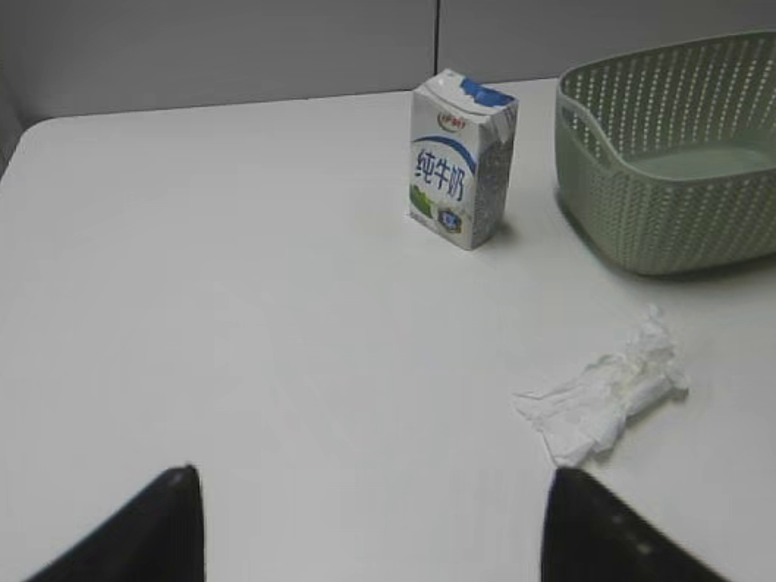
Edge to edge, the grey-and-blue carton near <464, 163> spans 6.7 cm.
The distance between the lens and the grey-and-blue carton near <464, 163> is 46.6 cm.
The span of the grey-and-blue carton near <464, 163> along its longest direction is 10.7 cm.
